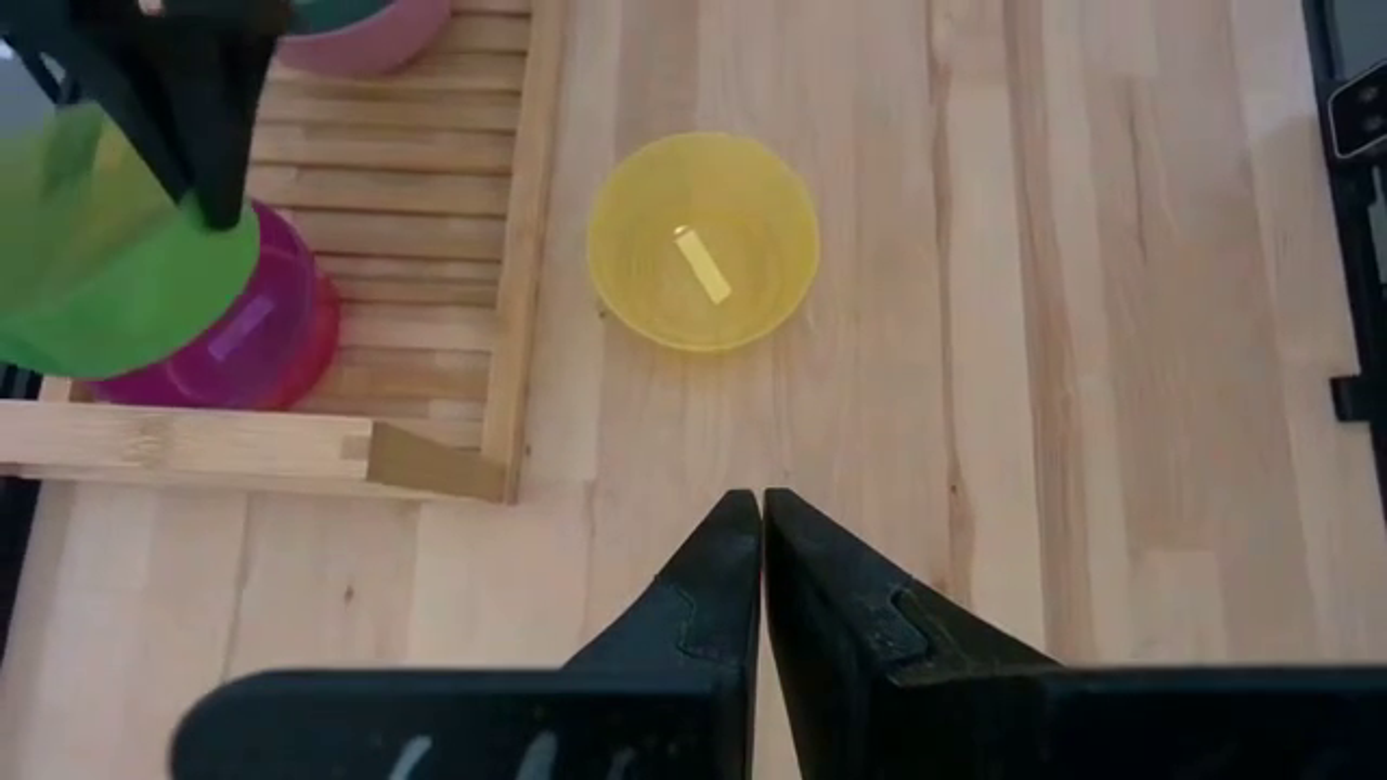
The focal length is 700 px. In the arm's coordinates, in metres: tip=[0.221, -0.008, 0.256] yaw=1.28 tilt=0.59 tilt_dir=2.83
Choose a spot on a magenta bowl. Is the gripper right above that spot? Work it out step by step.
Magenta bowl: pixel (235, 341)
Where the gripper would land: (713, 552)
Gap right in the image ≈ -0.245 m
Gap up in the image ≈ 0.104 m
Image right, in the arm's axes = (cos(yaw), sin(yaw)) = (cos(1.28), sin(1.28)) = (0.287, 0.958)
Image up, in the arm's axes = (-sin(yaw), cos(yaw)) = (-0.958, 0.287)
Move = gap right × image right + gap up × image up = -0.245 × (0.287, 0.958) + 0.104 × (-0.958, 0.287) = (-0.170, -0.205) m
Goal = tip + move = (0.221, -0.008) + (-0.170, -0.205) = (0.051, -0.213) m
Distance to move = √((-0.170)² + (-0.205)²) = 0.266 m
Lined up (within 0.02 m)? 0.266 ≥ 0.02, so no
